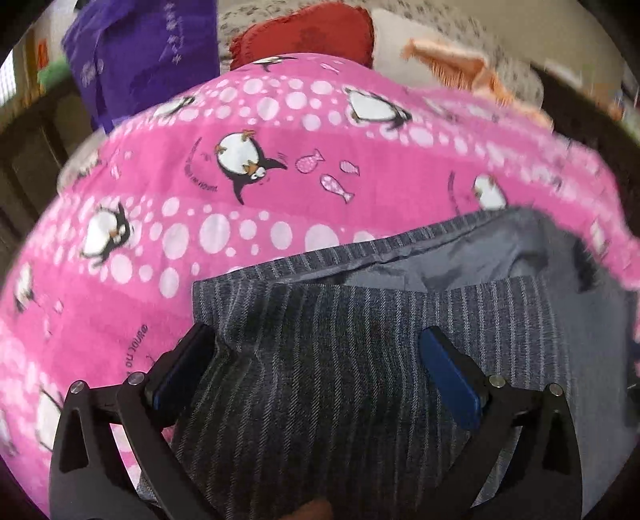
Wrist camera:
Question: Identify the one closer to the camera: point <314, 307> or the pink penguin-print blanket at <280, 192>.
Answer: point <314, 307>

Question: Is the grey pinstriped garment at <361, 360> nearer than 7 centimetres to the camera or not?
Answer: nope

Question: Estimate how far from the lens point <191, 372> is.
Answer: 8.0 centimetres

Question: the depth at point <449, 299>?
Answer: 11.4 centimetres

